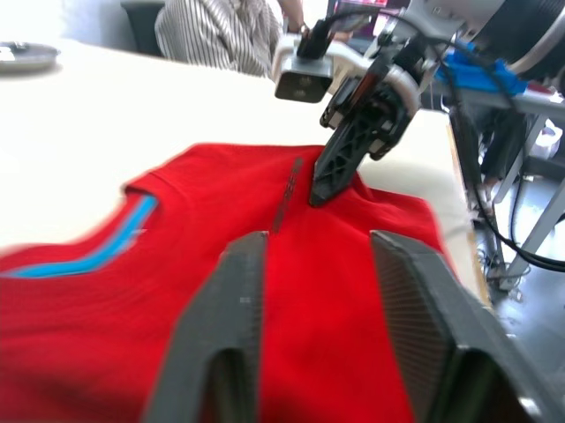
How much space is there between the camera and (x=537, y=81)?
27.5 cm

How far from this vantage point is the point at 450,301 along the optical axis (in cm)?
6.3

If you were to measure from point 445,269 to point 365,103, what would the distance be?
0.202 meters

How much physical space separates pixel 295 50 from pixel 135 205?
0.159 meters

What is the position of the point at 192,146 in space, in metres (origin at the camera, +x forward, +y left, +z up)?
(0.327, 0.084, 0.061)

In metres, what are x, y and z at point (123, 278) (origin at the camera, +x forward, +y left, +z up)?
(0.186, 0.085, -0.036)

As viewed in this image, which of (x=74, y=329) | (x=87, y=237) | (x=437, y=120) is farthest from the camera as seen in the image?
(x=437, y=120)

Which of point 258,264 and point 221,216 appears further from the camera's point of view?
point 221,216

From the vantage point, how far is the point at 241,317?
0.199ft

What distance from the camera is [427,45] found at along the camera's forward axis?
236 mm

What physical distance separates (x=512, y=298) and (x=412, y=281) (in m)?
1.195

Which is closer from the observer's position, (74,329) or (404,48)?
(74,329)

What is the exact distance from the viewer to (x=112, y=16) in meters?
0.802

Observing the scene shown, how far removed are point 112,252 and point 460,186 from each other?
1.067ft

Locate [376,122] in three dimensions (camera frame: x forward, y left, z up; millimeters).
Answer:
(253, -69, 64)

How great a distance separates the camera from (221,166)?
29.8 cm

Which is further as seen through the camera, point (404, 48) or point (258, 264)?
point (404, 48)

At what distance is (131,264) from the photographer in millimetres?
196

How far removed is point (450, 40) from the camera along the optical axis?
9.41 inches

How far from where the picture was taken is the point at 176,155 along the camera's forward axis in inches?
12.54

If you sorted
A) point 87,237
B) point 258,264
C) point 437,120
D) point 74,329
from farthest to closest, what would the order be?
point 437,120 → point 87,237 → point 74,329 → point 258,264

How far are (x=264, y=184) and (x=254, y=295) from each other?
8.03 inches

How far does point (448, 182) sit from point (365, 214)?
157 mm
